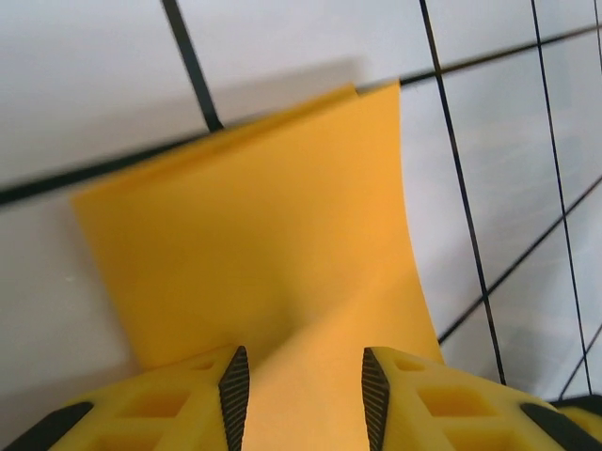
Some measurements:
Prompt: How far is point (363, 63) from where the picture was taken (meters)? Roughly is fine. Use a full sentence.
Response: From the viewpoint of this photo, point (363, 63) is 0.12m away.

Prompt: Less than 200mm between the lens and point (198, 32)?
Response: Yes

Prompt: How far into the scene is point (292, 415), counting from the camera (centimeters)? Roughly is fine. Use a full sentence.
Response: Point (292, 415) sits 11cm from the camera.

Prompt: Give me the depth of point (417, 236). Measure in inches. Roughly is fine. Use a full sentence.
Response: Point (417, 236) lies at roughly 5in from the camera.

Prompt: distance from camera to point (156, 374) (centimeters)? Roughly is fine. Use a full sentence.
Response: The camera is separated from point (156, 374) by 7cm.

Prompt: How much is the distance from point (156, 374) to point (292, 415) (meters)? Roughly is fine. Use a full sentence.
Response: The real-world distance between point (156, 374) and point (292, 415) is approximately 0.05m.

